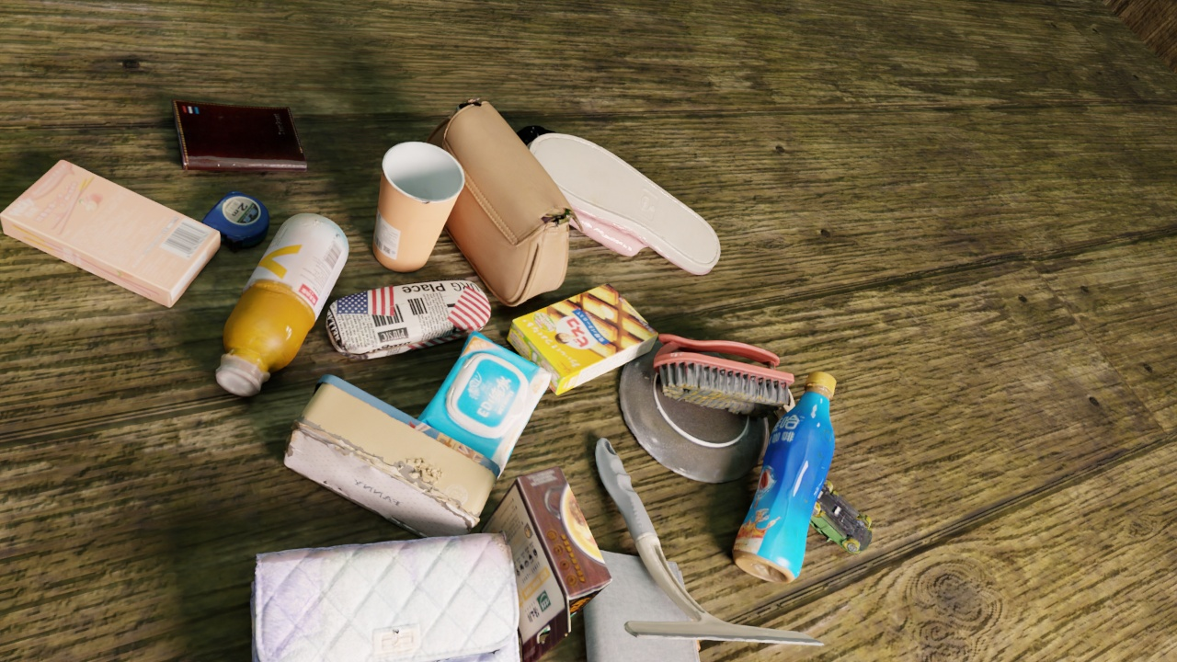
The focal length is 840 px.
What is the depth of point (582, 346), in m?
0.87
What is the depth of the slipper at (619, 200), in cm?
100.9
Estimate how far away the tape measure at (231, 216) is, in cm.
82.3
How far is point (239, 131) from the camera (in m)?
0.88
